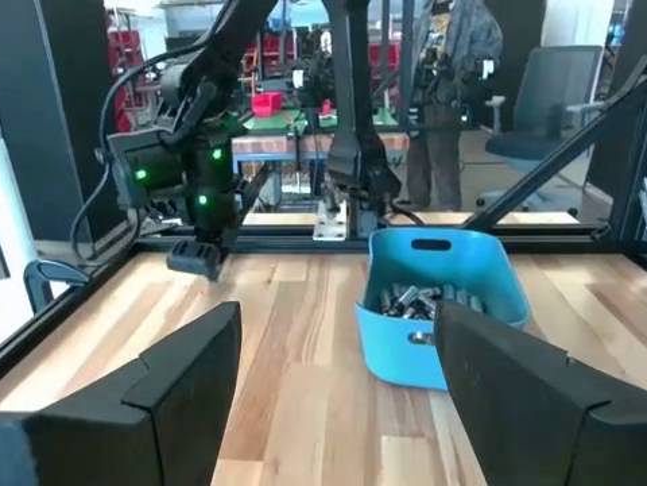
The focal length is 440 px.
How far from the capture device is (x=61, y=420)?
0.124 feet

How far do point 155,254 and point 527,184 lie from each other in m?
0.557

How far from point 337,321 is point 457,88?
1450 millimetres

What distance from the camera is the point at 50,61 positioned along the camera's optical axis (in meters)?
2.533

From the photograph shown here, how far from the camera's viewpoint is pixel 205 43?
1.455ft

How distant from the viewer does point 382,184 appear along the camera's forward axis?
2.012ft

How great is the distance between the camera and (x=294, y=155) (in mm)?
1670

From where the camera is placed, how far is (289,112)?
2.226m

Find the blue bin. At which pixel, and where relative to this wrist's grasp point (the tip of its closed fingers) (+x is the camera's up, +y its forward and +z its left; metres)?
(394, 344), offset (-0.065, 0.257, -0.053)

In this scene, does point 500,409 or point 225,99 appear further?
point 225,99

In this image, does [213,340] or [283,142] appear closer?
[213,340]

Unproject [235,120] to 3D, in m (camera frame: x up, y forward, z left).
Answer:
(0.135, 0.482, 0.098)

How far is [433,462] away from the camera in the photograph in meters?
0.321

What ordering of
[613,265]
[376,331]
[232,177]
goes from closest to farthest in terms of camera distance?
[376,331] < [232,177] < [613,265]

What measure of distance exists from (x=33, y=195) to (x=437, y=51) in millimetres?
2741

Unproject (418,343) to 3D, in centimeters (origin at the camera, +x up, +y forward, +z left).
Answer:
(-8.2, 35.9, -7.7)

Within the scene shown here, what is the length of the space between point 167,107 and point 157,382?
1.468ft

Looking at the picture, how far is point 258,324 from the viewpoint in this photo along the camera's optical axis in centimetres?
49.2
